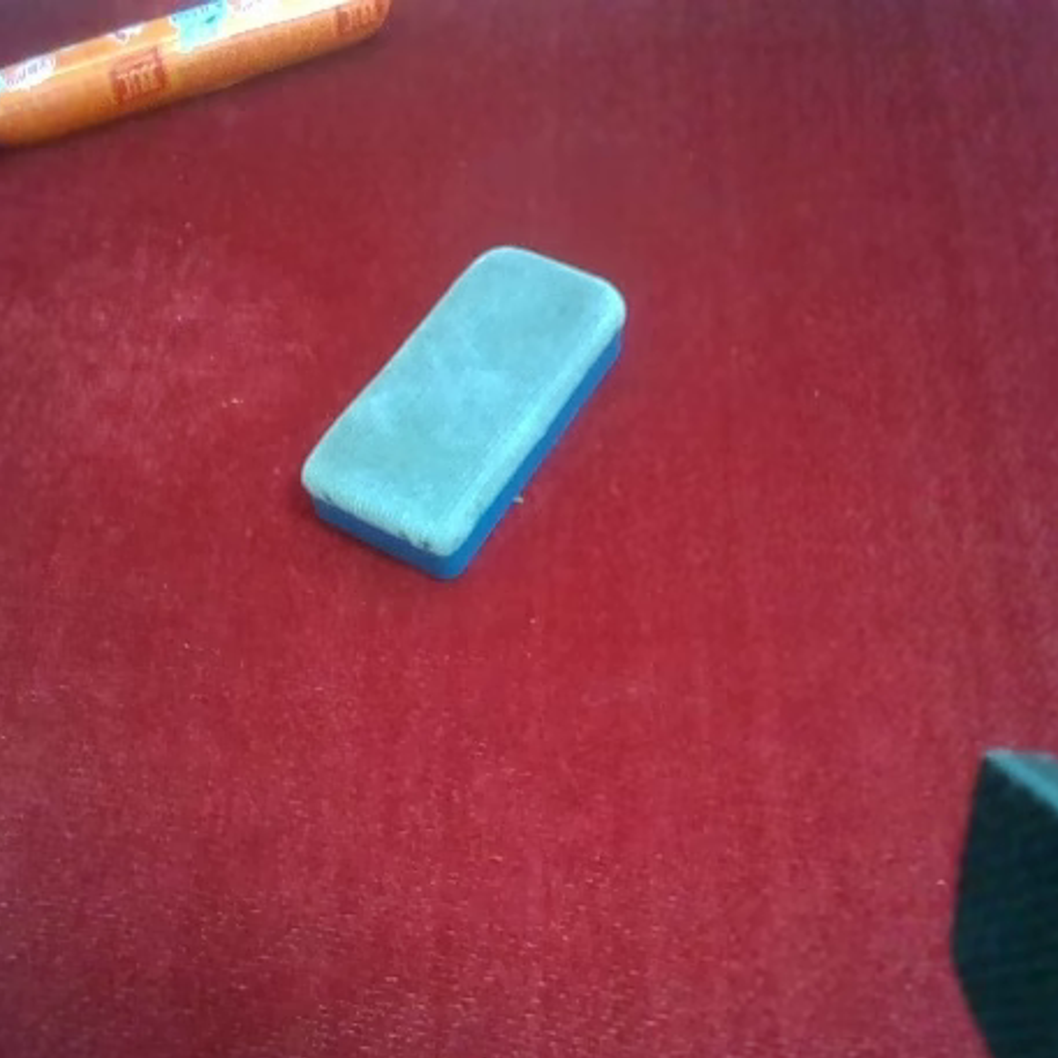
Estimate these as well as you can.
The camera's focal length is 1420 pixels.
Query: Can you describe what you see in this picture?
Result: A light blue and darker blue board eraser lies on a red fabric surface, with part of an orange printed tube-shaped package at the top left and a dark gripper finger at the lower right.
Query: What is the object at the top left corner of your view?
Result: An orange tube-shaped package
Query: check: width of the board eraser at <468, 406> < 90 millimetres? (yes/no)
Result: Yes.
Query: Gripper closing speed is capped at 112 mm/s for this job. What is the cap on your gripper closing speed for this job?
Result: The gripper closing speed is capped at 112 mm/s.
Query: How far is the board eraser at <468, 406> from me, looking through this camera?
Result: 433 millimetres.
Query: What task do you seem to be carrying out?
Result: Possibly picking up an object
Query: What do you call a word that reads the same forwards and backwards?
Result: A palindrome
